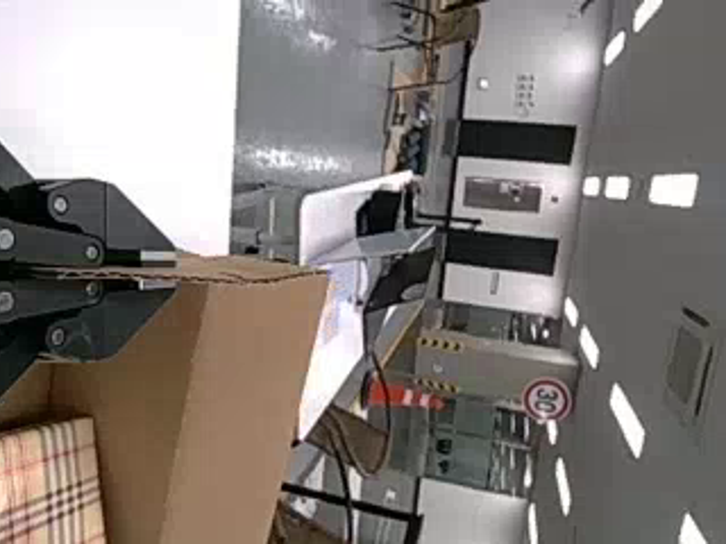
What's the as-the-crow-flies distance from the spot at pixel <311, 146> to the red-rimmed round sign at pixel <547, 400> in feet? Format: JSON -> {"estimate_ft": 12}
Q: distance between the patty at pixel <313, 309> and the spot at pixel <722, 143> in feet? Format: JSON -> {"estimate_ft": null}
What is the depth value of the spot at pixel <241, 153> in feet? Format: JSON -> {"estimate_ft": 8}
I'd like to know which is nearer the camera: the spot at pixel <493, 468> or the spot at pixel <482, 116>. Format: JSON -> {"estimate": "spot at pixel <482, 116>"}
